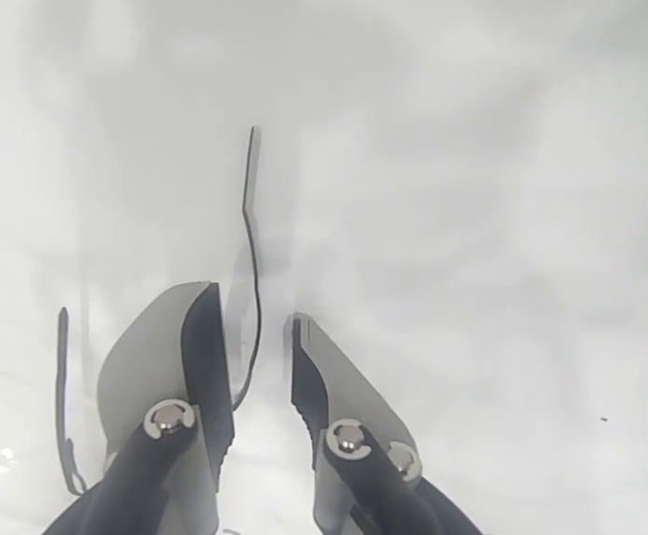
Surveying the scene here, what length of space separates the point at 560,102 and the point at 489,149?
0.016 metres

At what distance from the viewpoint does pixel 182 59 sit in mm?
94

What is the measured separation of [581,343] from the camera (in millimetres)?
133

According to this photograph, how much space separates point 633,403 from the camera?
14.6 centimetres

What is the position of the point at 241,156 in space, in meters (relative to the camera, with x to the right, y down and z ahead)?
(-0.019, -0.025, 0.103)

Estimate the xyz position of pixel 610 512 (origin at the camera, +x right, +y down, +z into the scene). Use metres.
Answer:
(0.114, 0.096, 0.174)

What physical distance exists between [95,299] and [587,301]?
0.134m

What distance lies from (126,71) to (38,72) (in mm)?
19

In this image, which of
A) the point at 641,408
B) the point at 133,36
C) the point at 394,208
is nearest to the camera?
the point at 133,36

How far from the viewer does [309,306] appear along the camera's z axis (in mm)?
122

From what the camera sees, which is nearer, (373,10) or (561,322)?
(373,10)

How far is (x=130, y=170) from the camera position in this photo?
0.102 m

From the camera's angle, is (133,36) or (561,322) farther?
(561,322)

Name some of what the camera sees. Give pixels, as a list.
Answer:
- thin black zip tie (252,250)

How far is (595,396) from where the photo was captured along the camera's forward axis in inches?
5.64

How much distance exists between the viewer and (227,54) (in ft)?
0.309

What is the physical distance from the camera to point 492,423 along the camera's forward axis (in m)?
0.146

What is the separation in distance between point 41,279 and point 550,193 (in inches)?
5.14
